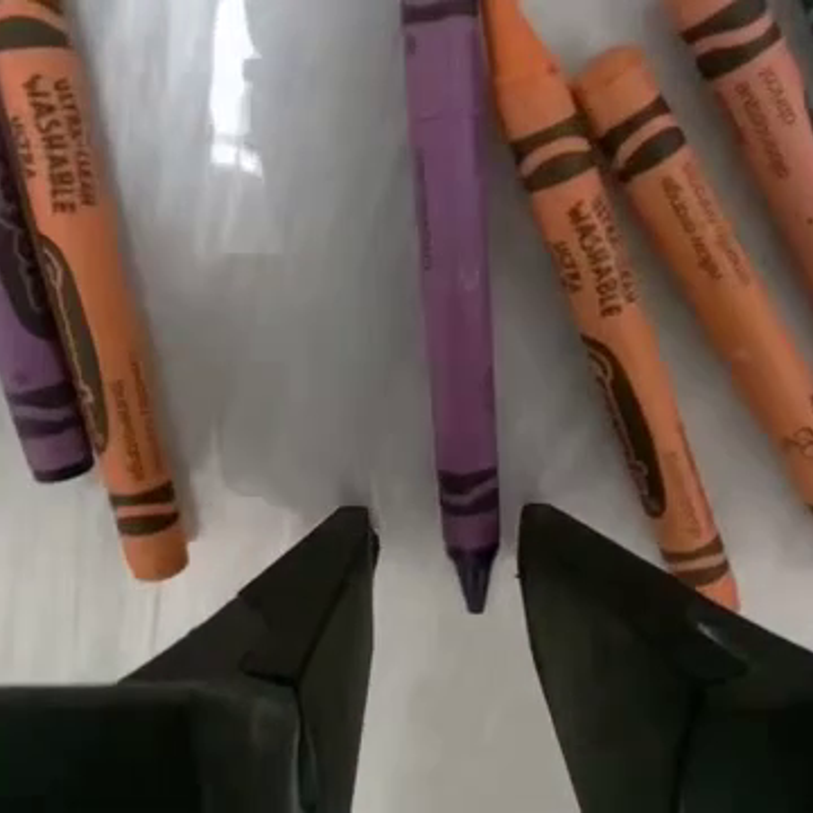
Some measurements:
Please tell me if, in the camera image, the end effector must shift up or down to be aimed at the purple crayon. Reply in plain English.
That's a move up.
